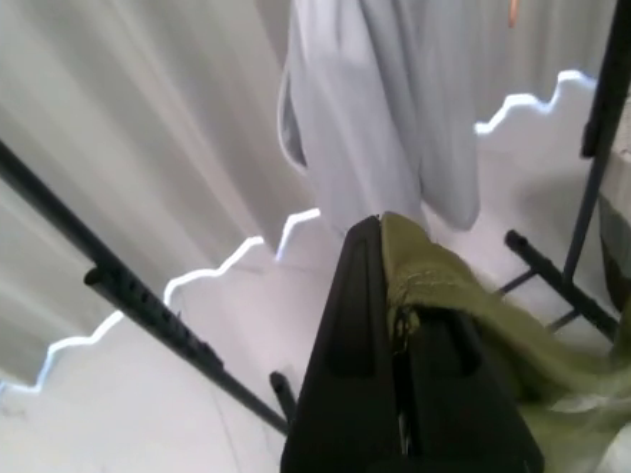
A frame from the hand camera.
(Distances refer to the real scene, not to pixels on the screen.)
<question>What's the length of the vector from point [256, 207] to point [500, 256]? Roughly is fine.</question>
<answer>Around 27 inches.</answer>
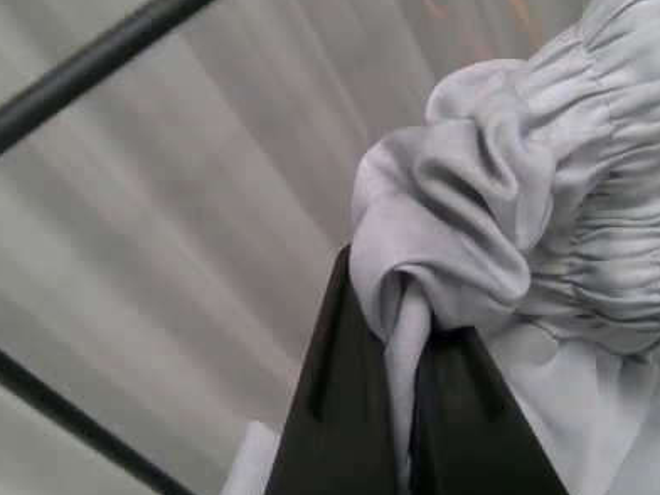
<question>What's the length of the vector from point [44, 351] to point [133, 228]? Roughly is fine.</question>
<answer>Around 12 inches.</answer>
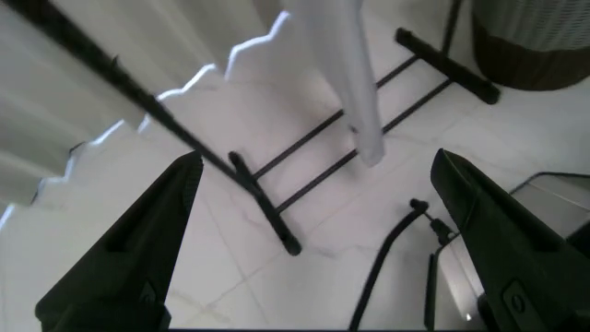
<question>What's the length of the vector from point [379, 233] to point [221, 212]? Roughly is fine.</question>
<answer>Around 19 inches.</answer>
